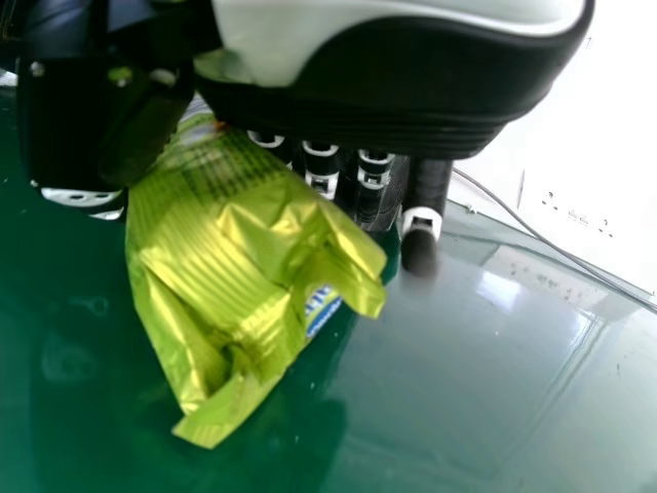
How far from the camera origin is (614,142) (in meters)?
0.55

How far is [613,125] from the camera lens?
0.54 meters

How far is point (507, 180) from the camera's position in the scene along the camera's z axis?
59.5 cm

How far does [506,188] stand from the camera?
0.60m

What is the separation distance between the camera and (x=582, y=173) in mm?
568

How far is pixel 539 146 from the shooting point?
572mm

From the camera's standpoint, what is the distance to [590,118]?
1.785 feet

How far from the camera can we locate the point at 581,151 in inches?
22.05
